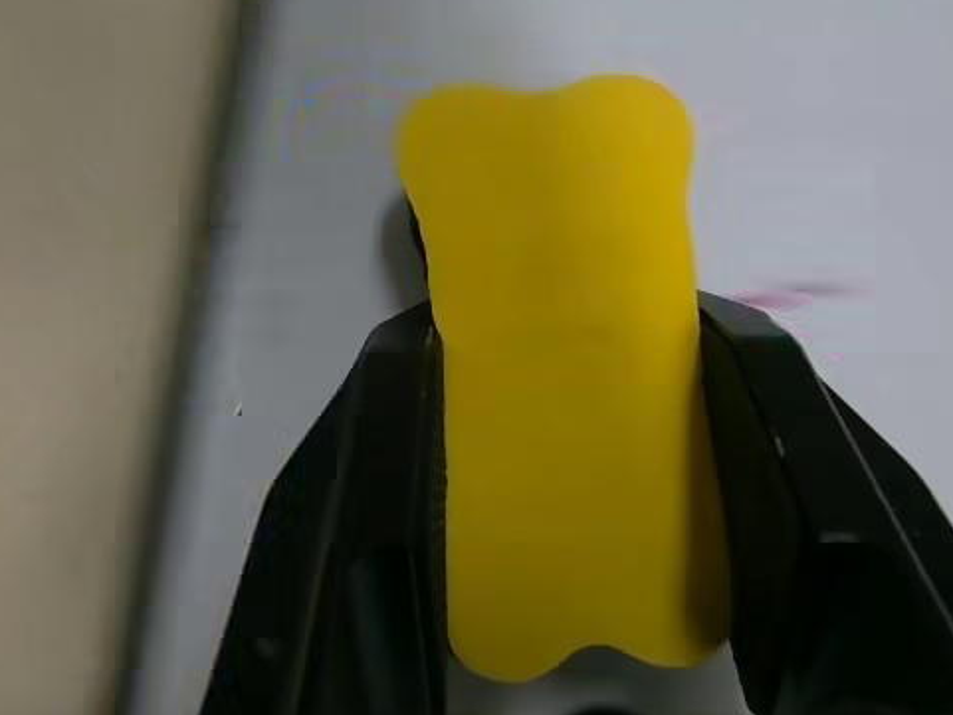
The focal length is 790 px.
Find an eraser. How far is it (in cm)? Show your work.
Location: (559, 355)
Opposite edges: (539, 89), (586, 645)
Size in pixels = √((586 − 539)² + (645 − 89)²) = 558 px
Physical size ≈ 6.1 cm
Depth = focal length × physical size / size in pixels = 790 × 6.1 / 558 = 8.6 cm
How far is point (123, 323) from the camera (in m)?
0.113
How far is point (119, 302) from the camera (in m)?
0.114
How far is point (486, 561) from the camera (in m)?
0.079
